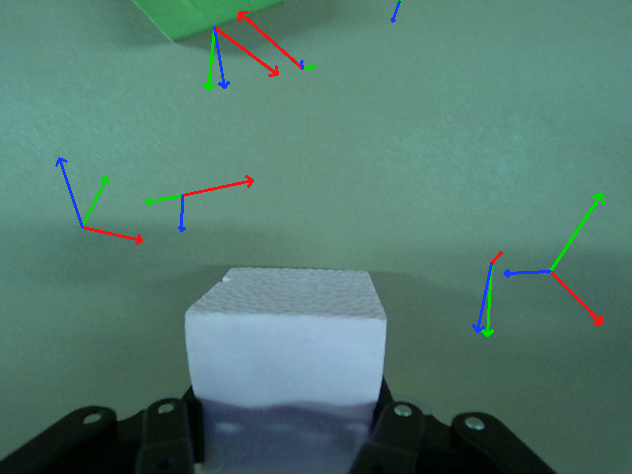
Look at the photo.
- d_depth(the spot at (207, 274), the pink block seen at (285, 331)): 80 millimeters
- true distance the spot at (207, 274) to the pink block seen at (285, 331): 93 millimeters
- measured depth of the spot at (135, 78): 186 millimeters
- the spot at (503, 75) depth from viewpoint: 185 millimeters
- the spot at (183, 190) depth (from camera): 191 millimeters
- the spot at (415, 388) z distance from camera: 200 millimeters
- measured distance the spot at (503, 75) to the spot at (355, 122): 76 millimeters
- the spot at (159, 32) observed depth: 183 millimeters
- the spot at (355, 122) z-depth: 187 millimeters
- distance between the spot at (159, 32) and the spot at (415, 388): 220 millimeters
